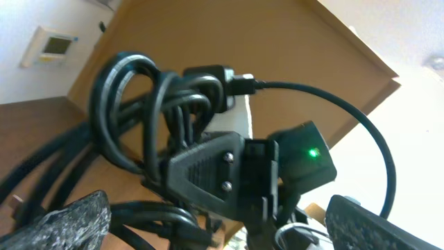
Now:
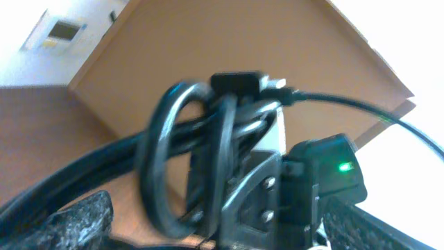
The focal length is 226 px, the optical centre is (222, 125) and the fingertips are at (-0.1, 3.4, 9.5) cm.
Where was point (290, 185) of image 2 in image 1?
[251, 163]
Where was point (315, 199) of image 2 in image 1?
[274, 173]
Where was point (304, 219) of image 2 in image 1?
[264, 190]
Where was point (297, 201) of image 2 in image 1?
[258, 175]
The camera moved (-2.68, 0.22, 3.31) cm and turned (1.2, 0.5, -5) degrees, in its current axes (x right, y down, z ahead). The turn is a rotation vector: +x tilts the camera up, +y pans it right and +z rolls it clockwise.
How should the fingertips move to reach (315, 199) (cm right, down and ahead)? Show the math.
Match in image 1: (274, 173)
Lens distortion: small
Corrected for the turn = (274, 173) rotated by (-1.2, -0.5, 5) degrees = (268, 182)
Parallax in x = 268 - 315 = -47 px
Pixels from centre = 268 - 222 = 46 px
Depth = (focal length · move right - pixels from centre · move ahead) / parallax = (226 · (-2.68) - 46 · 3.31) / (-47) = (-605.68 - 152.26) / (-47) = -757.94 / (-47) = 16.1 cm
Right of the camera = (x - centre x) · depth / focal length = (315 - 222) · 16.1 / 226 = 6.6 cm
Down from the camera = (y - centre y) · depth / focal length = (199 - 125) · 16.1 / 226 = 5.3 cm
Offset = (right, down, depth) - fingertips = (6.6, 5.3, 16.1) - (-0.1, 3.4, 9.5) = (6.7, 1.9, 6.6) cm
Would closing now pinch that exact spot? no
